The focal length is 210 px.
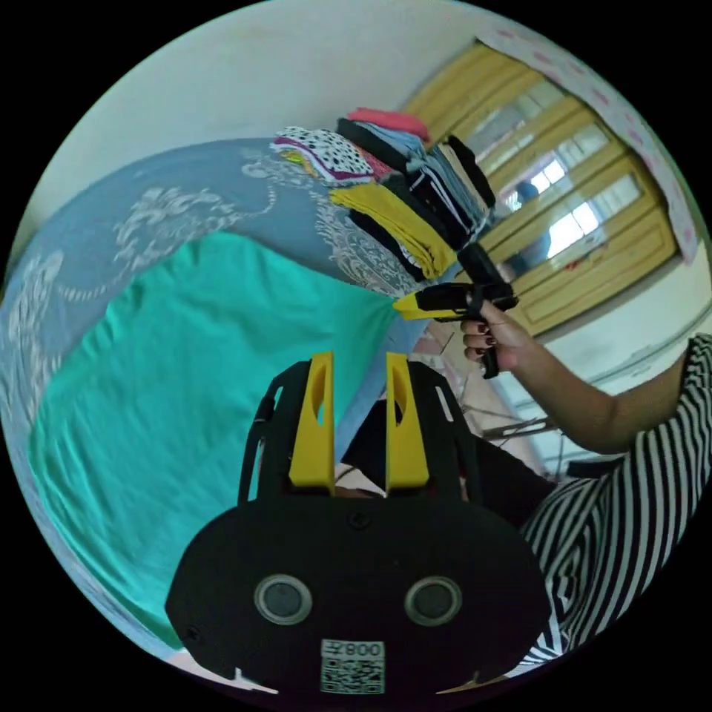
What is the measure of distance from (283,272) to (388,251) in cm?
35.9

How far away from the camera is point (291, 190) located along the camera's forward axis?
0.471 metres

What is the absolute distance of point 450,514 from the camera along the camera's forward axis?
1.80 inches

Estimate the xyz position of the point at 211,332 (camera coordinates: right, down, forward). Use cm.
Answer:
(-20.6, -4.0, 24.5)

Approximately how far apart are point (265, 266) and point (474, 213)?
0.911 m

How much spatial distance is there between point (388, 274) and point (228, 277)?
380 millimetres

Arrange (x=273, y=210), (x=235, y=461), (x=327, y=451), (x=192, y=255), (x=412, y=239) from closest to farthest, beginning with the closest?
(x=327, y=451)
(x=235, y=461)
(x=192, y=255)
(x=273, y=210)
(x=412, y=239)

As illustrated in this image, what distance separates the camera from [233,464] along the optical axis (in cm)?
20.4

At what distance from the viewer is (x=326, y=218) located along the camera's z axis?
487 millimetres

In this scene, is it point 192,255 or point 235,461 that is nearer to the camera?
point 235,461

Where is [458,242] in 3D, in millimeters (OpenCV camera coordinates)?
(409, -492, 720)

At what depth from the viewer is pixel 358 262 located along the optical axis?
1.548ft

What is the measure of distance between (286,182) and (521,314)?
1715 millimetres

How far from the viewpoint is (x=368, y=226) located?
1.787 ft

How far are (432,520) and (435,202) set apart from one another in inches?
41.20

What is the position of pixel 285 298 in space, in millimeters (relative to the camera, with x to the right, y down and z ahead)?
(-122, -104, 322)

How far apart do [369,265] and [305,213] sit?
0.226m

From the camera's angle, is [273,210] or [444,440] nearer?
[444,440]

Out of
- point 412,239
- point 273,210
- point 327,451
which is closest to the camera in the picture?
point 327,451

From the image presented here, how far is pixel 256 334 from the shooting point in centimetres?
27.7

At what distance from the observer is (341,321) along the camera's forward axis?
0.346 m

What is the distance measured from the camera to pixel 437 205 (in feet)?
2.367

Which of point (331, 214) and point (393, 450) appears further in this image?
point (331, 214)
